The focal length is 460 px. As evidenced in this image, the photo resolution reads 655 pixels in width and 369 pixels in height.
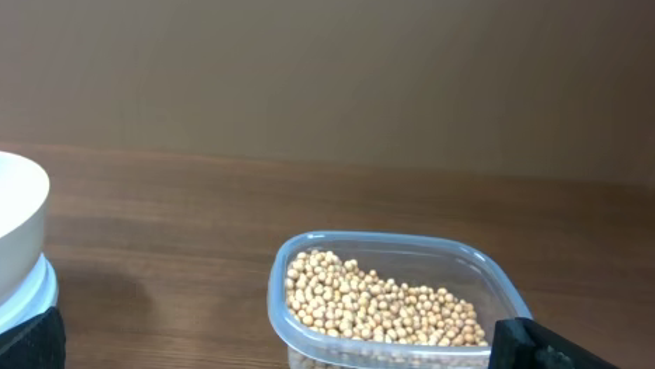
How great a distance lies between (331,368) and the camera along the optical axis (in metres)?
0.267

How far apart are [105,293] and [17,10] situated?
398 mm

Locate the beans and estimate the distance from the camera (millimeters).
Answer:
(382, 306), 320 millimeters

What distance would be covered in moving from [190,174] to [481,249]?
1.158 feet

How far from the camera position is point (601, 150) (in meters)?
0.666

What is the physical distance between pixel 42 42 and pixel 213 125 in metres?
0.239

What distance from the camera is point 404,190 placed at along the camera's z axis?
59.4 cm

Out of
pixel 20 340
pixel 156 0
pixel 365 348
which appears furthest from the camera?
pixel 156 0

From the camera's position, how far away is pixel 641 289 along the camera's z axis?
0.460 meters

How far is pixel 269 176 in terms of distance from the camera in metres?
0.589

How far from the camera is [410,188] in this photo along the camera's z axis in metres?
0.600

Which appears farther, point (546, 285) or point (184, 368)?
point (546, 285)

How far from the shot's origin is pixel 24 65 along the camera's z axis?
550mm

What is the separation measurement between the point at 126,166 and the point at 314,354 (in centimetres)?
42.2

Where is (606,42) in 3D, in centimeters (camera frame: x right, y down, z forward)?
(35.0, -17.9, 59.7)

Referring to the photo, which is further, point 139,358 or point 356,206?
point 356,206

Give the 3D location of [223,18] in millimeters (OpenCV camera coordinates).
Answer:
(-128, -204, 546)

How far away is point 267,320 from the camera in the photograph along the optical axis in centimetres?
36.1
